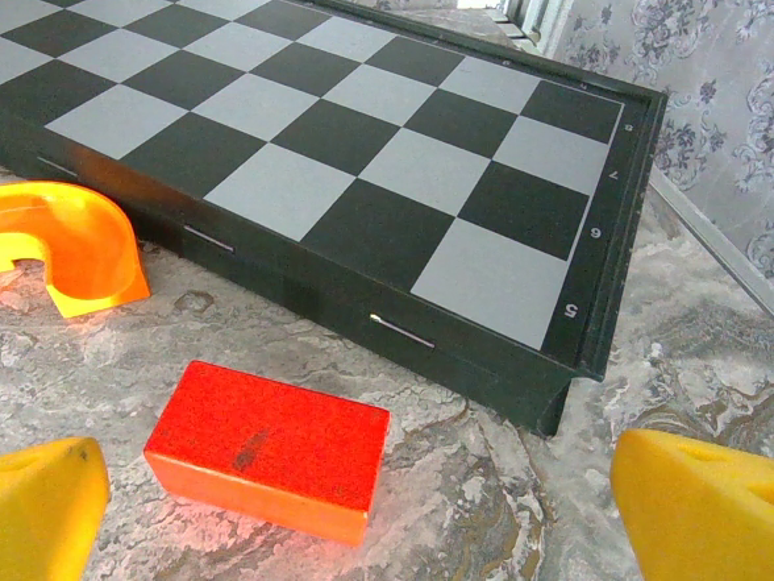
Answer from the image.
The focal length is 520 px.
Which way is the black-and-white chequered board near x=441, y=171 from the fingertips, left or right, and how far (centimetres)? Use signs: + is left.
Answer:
-3.3
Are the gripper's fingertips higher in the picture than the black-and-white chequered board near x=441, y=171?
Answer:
no
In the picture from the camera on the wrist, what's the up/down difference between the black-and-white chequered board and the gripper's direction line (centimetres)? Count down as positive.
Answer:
-2.0
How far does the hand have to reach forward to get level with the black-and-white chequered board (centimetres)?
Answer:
12.5
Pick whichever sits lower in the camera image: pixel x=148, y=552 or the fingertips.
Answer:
pixel x=148, y=552
